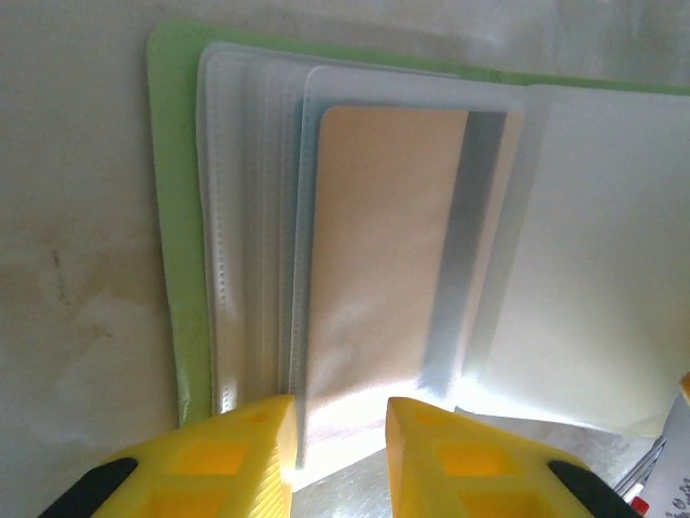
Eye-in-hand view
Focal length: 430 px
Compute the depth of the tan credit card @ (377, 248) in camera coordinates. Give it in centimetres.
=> 9.3
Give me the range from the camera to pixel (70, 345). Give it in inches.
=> 2.7
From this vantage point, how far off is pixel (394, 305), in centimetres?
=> 10.2
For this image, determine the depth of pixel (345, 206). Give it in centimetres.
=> 8.4
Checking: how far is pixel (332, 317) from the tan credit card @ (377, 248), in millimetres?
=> 18
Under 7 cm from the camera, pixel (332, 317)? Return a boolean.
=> false
